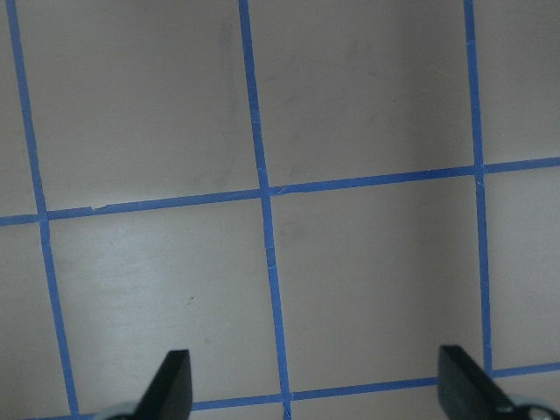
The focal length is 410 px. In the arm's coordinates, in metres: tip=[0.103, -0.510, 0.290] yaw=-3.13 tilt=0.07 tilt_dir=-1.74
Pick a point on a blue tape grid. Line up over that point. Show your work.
Blue tape grid: pixel (262, 192)
Spot straight below the gripper: (290, 251)
Offset right in the picture ≈ -0.028 m
Offset up in the picture ≈ 0.067 m
Picture right, in the arm's axes = (cos(yaw), sin(yaw)) = (cos(-3.13), sin(-3.13)) = (-1.000, -0.012)
Picture up, in the arm's axes = (-sin(yaw), cos(yaw)) = (0.012, -1.000)
Move = offset right × picture right + offset up × picture up = -0.028 × (-1.000, -0.012) + 0.067 × (0.012, -1.000) = (0.029, -0.067) m
Target = tip + move = (0.103, -0.510) + (0.029, -0.067) = (0.132, -0.577) m
Length of the move = √(0.029² + (-0.067)²) = 0.073 m
Already lined up (within 0.02 m)? 0.073 ≥ 0.02, so no
